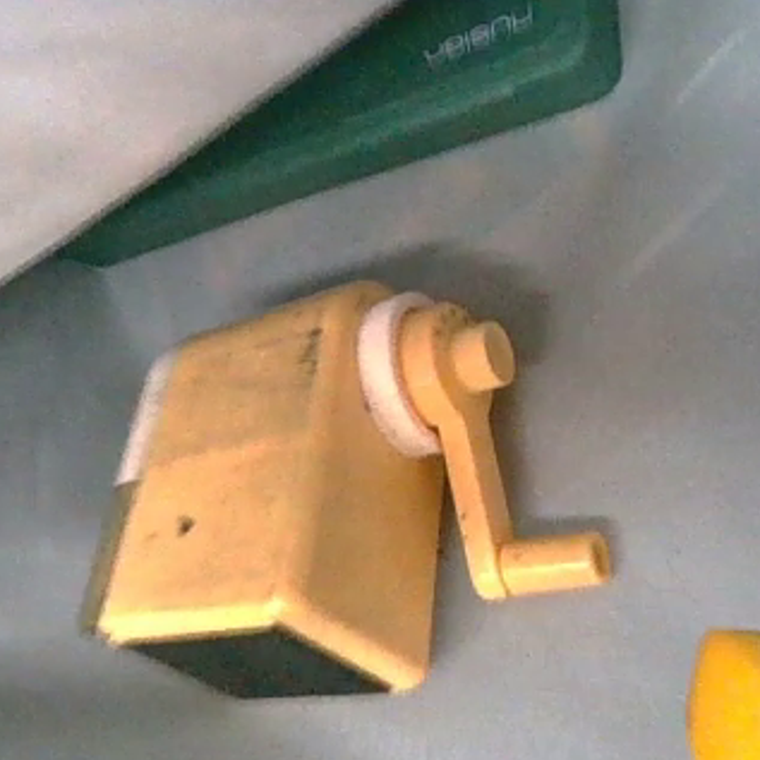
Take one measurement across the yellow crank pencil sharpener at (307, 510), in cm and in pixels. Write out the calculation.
Real size ≈ 8.9 cm
Edges: (89, 617), (490, 421)
Apparent size = √((490 − 89)² + (617 − 421)²) = 446 px
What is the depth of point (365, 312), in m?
0.188
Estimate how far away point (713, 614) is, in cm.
16.6
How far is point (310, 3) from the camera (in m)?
0.165
